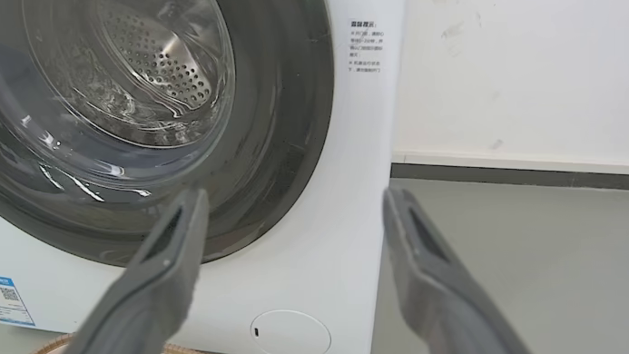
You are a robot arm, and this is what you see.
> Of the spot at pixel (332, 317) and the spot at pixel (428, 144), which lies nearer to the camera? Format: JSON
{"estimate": "spot at pixel (332, 317)"}
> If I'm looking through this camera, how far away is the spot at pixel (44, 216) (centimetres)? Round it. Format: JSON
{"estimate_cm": 53}
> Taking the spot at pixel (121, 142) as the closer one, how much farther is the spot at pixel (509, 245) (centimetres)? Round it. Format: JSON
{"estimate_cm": 38}
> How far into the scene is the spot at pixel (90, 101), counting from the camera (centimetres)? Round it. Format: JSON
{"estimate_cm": 54}
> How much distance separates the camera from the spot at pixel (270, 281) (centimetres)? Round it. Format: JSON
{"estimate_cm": 58}
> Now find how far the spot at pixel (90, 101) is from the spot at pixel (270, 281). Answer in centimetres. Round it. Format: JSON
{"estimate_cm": 32}
